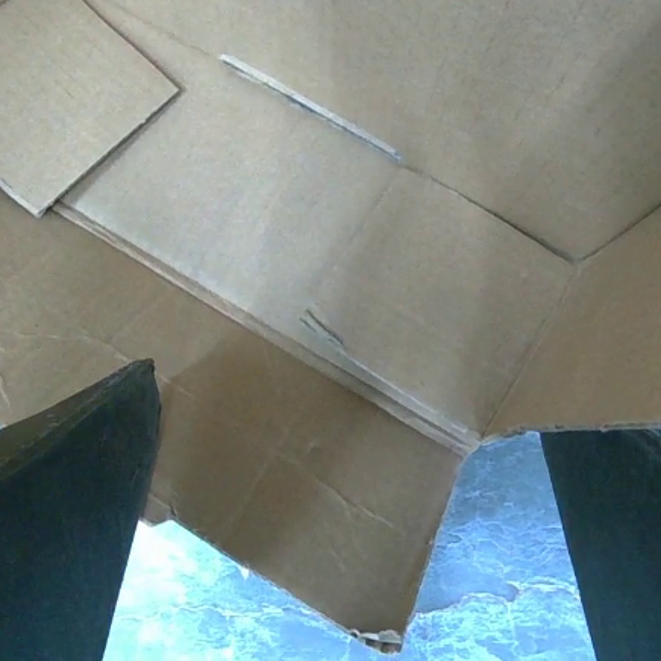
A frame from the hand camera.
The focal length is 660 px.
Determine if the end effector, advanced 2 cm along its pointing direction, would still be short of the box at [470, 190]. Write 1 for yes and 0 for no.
1
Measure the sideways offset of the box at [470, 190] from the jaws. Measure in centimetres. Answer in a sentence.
Taken left-right from the claw, the box at [470, 190] is located 3.3 cm to the right.
